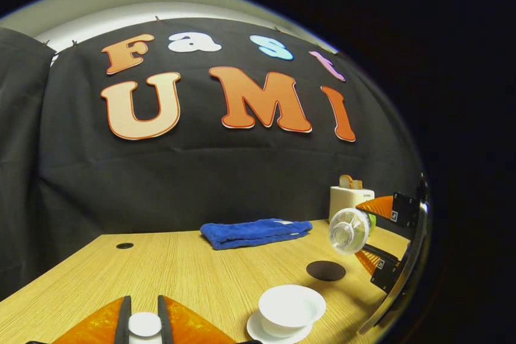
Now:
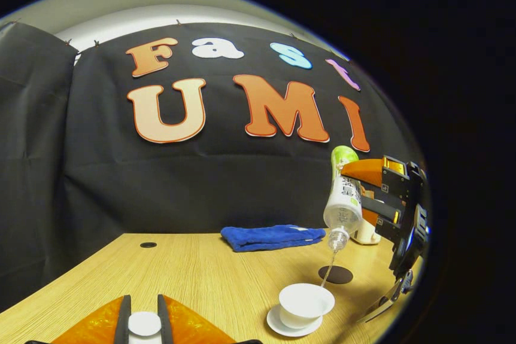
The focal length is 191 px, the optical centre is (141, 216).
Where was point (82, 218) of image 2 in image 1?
[59, 221]
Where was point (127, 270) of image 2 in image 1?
[100, 273]
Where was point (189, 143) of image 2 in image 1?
[164, 138]
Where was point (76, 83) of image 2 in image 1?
[52, 84]
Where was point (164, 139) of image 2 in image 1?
[138, 136]
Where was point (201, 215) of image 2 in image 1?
[179, 213]
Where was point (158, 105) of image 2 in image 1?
[132, 101]
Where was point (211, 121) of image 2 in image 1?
[186, 115]
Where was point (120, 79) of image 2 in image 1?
[94, 77]
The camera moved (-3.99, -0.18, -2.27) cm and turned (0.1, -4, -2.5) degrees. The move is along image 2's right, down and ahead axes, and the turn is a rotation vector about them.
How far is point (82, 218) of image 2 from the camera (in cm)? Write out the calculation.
Same point in image 1: (59, 221)
Lens distortion: too large to triangulate
Depth ≈ 82.1 cm
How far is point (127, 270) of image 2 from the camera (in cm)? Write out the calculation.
Same point in image 1: (100, 273)
Lens distortion: too large to triangulate
Depth ≈ 46.2 cm
